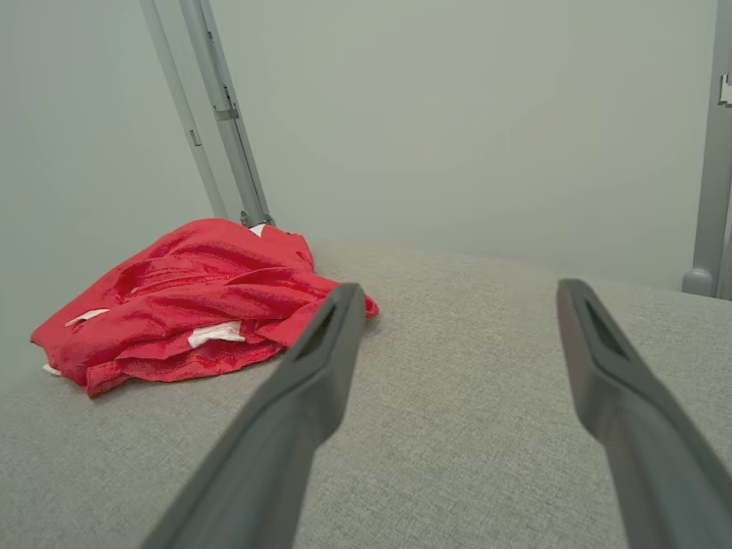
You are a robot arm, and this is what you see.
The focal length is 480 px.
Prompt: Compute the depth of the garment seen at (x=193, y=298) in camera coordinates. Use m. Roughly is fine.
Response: 0.43

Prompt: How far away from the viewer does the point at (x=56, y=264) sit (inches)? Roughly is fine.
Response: 39

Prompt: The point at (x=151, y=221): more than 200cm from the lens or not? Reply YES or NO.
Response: NO.

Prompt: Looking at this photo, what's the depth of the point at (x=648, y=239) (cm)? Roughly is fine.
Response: 66

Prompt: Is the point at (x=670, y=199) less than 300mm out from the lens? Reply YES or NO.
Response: NO.

